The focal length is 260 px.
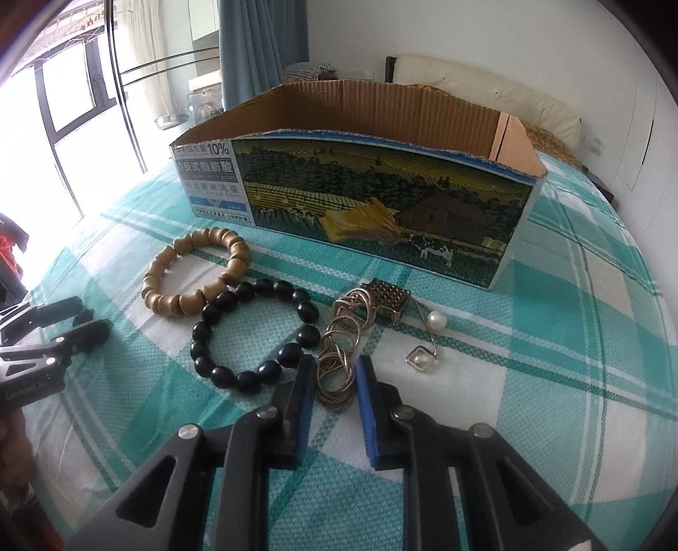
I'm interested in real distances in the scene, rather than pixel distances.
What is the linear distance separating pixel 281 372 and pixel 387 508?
83 mm

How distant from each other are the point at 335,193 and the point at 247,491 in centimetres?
14.9

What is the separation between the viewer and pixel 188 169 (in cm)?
17.9

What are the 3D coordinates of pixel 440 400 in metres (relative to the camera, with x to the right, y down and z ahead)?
(0.052, 0.053, 0.113)

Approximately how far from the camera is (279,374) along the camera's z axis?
121mm

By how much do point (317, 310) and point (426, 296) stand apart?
67 mm

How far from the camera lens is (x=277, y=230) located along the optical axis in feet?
0.64

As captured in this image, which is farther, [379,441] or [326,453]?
[326,453]

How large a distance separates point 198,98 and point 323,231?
272.6cm

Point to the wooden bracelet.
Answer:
(195, 271)

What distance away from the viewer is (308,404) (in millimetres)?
90

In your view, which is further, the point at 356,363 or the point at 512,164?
the point at 512,164

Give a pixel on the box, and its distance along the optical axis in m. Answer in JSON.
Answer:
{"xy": [382, 204], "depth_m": 0.141}

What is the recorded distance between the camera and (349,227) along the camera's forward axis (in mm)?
165

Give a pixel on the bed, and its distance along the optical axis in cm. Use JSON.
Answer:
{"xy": [551, 339], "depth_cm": 12.6}

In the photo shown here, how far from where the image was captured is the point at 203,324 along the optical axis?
0.449 feet

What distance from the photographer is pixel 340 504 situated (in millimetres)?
84

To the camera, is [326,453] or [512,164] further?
[512,164]

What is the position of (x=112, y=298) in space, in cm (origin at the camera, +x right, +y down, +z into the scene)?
(-18.9, 0.5, 16.2)

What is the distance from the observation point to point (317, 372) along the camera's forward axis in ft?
0.39
